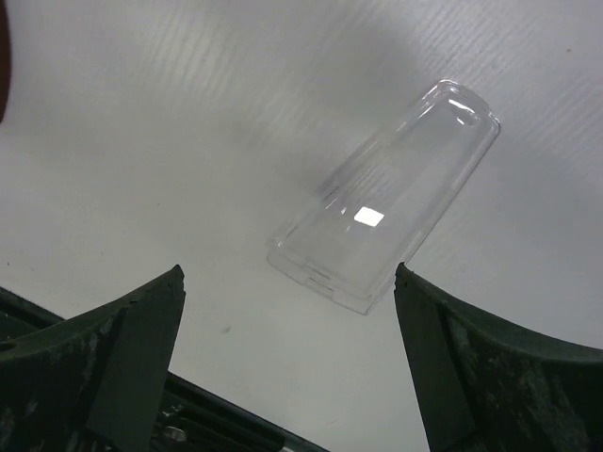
Input: what is distance between point <342, 291> and point <263, 335>
Answer in millimeters.
Output: 79
Input: Point <342, 291> or point <168, 362>: which one is farther away from the camera?
Output: point <342, 291>
Input: the depth at point <429, 32>? Answer in millimeters.
Output: 164
Input: Point <263, 335> — depth? Answer in millimeters.
Output: 288
Input: Need to know if point <175, 195> is further from the camera than point <264, 68>.
Output: yes
Input: Give the 3D distance separating point <429, 32> and point <497, 81>. Answer in millimeters.
Output: 40
Input: Estimate depth: point <497, 81>. Answer in millimeters.
Output: 171
